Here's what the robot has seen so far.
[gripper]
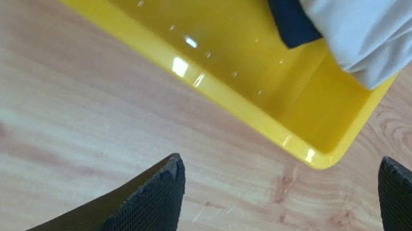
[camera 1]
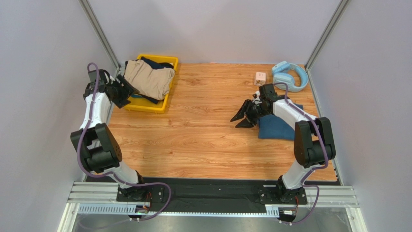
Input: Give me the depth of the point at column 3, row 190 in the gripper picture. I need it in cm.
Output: Its depth is about 26.9 centimetres.
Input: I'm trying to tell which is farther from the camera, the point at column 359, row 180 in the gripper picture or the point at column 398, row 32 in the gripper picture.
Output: My answer is the point at column 359, row 180 in the gripper picture.
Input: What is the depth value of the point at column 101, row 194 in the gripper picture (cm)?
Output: It's roughly 29.3 centimetres from the lens.
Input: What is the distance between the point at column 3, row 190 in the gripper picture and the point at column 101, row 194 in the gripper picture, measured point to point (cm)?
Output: Roughly 5.4 centimetres.
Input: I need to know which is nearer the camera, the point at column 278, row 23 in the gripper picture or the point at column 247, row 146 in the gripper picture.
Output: That would be the point at column 278, row 23 in the gripper picture.
